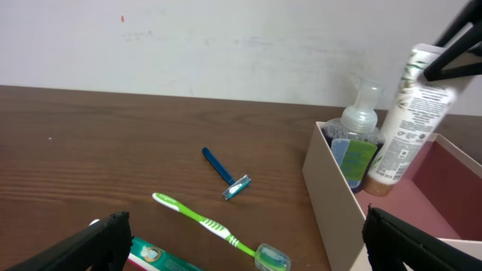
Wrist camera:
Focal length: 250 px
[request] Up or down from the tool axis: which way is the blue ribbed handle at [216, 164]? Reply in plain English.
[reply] In the gripper's own frame, pointing straight at the blue ribbed handle at [216, 164] requires the gripper to move down.
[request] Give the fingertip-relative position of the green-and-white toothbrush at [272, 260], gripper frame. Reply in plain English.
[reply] 2.9 centimeters to the right, 14.3 centimeters down and 9.1 centimeters forward, relative to the hand.
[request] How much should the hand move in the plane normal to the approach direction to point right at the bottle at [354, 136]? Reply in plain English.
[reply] To center the bottle at [354, 136] on the tool axis, the gripper moves 13.9 centimeters to the right and 6.3 centimeters down.
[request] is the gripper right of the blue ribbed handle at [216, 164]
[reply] yes
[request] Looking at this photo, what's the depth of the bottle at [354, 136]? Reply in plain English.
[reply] Depth: 30.5 centimeters.
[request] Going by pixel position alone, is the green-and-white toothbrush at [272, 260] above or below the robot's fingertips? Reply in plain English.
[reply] In the picture, the green-and-white toothbrush at [272, 260] is below the robot's fingertips.
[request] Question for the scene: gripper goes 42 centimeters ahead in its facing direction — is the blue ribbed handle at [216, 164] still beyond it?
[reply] no
